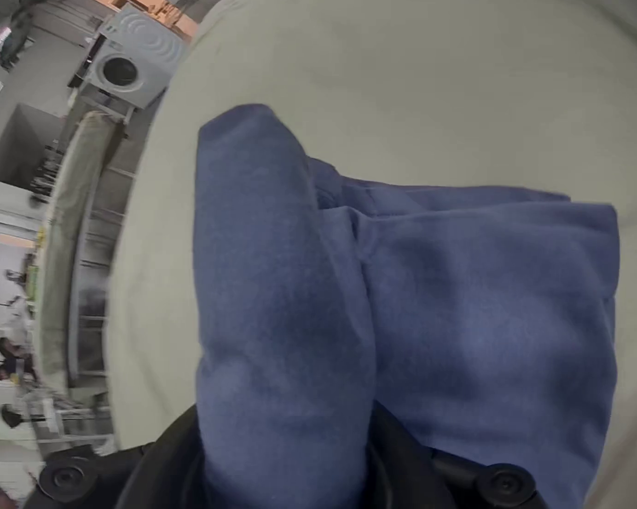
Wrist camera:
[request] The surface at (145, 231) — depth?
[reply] Roughly 29.1cm.
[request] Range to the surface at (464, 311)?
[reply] Roughly 9.6cm.
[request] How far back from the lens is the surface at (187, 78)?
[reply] Roughly 37.9cm.
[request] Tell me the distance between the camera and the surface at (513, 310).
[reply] Roughly 8.7cm.
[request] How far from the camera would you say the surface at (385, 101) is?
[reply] Roughly 16.0cm.
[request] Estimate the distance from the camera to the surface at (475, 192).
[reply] Roughly 11.5cm.
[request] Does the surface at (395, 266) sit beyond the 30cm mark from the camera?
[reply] No.
